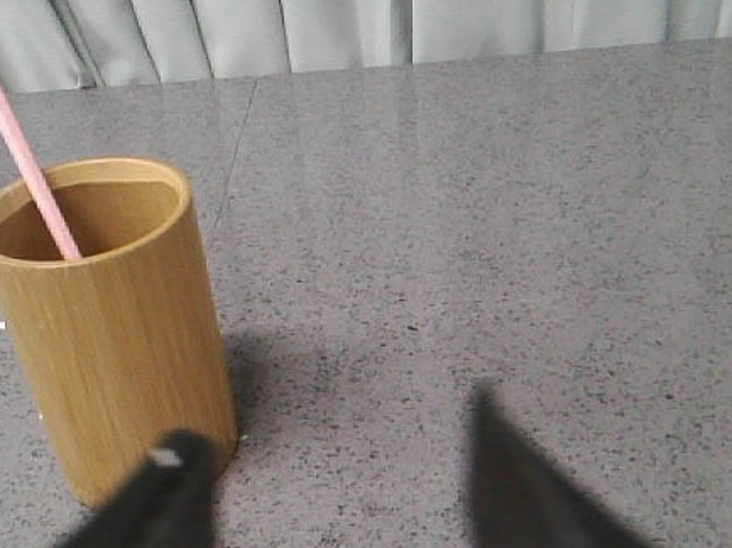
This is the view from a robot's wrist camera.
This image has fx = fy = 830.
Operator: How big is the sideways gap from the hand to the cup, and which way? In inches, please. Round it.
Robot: left by 3
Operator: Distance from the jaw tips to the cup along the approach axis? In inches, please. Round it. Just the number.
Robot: 7
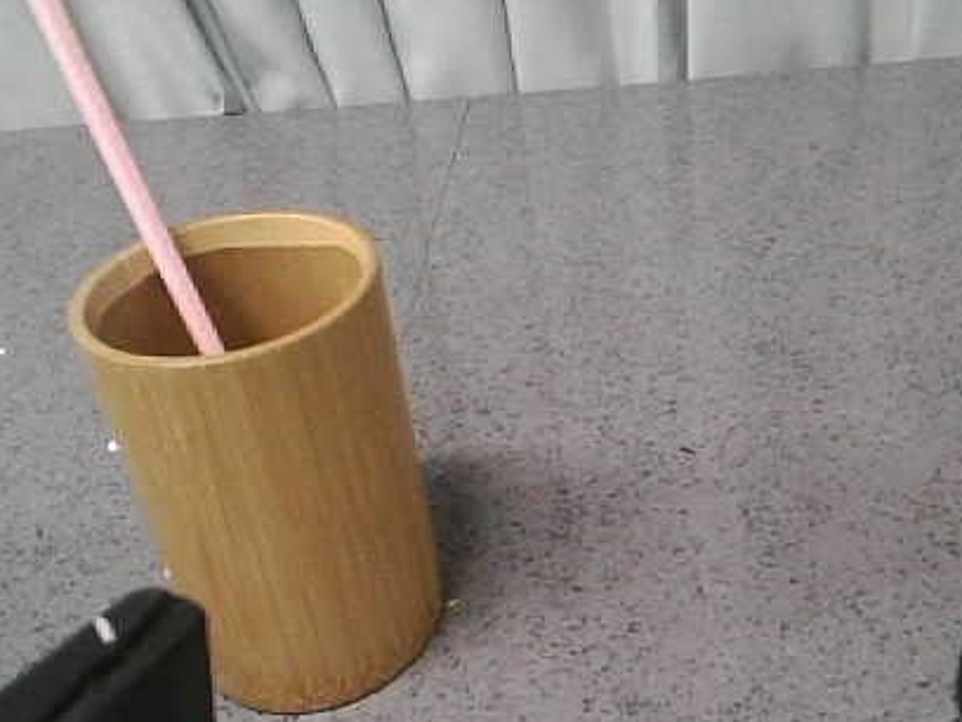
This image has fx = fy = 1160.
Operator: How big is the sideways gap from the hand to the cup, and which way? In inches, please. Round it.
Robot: left by 3
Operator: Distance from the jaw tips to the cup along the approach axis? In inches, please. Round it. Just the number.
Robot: 7
